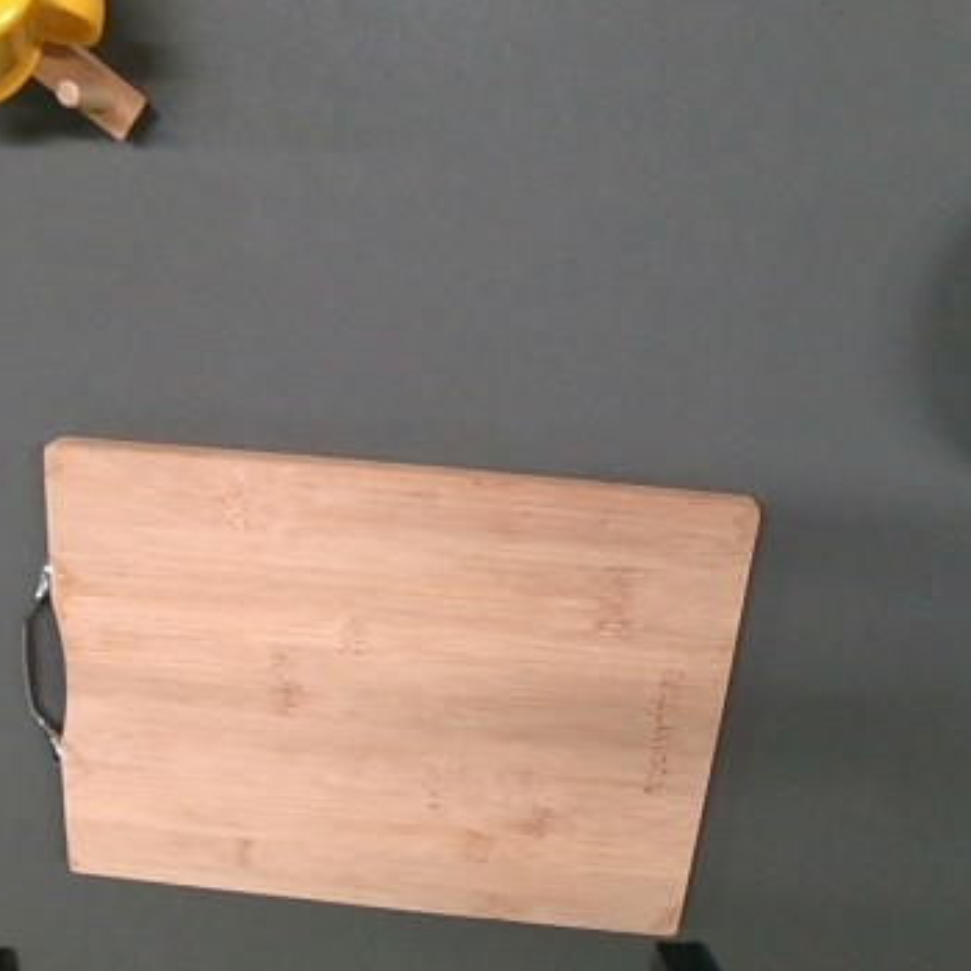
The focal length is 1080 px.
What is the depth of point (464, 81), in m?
0.442
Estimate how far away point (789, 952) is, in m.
0.581
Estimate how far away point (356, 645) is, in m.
0.522
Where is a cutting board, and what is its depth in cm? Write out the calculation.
Position in the image: (364, 681)
Opposite edges: (64, 652), (719, 718)
Size in the image = √((719 − 64)² + (718 − 652)²) = 658 px
True size ≈ 32.4 cm
Distance = focal length × true size / size in the image = 1080 × 32.4 / 658 = 53.2 cm
